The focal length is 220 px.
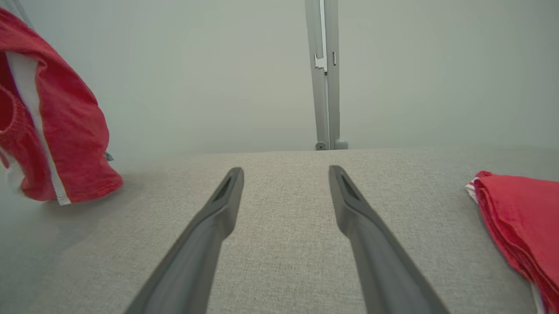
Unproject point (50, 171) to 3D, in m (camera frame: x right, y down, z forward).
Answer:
(-0.334, 0.021, 0.299)

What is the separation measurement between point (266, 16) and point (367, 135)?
0.45 metres

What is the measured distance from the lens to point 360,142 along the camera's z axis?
0.69 meters

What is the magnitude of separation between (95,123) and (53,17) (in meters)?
0.75

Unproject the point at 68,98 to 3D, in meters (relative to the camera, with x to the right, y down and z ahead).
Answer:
(-0.305, -0.084, 0.298)

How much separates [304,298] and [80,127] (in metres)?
0.38

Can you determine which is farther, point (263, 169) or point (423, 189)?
point (263, 169)

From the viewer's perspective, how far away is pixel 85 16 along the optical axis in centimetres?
66.6

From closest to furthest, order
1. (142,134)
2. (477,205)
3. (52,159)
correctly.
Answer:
(477,205)
(52,159)
(142,134)

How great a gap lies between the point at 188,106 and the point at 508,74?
915 millimetres

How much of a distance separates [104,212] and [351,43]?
25.37 inches

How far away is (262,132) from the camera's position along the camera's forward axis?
2.436 feet

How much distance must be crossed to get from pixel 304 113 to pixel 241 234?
0.49 metres

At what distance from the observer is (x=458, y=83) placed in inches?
21.12

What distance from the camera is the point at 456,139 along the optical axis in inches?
23.97

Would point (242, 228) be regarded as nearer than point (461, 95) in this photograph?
Yes

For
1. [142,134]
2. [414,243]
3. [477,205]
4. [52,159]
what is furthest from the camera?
[142,134]

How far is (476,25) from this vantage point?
470mm

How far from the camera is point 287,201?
293mm

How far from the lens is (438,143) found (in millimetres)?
627

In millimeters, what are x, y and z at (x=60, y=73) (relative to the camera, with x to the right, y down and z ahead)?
(-306, -117, 285)

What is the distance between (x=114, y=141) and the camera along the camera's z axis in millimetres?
936
